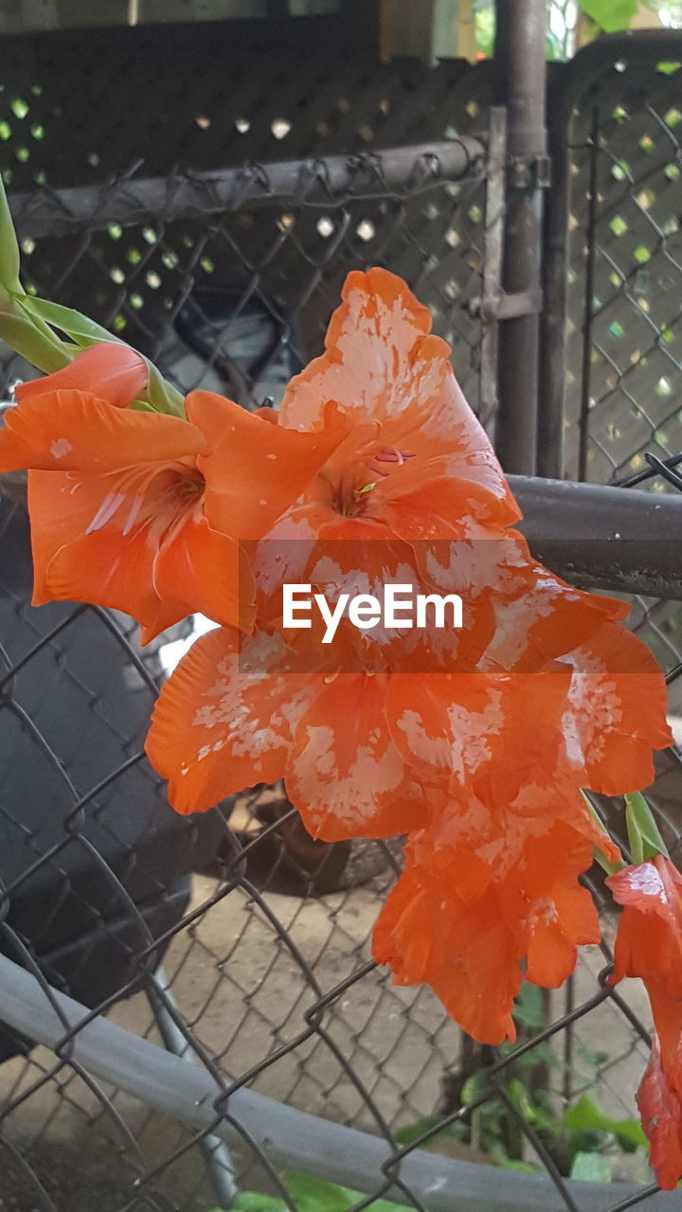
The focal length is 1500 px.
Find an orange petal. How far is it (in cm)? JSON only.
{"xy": [224, 718], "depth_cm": 44.6}
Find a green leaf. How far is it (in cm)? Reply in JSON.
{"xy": [98, 334], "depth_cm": 42.0}
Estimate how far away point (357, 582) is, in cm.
40.8
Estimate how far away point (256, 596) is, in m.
0.409
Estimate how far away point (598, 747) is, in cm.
44.0
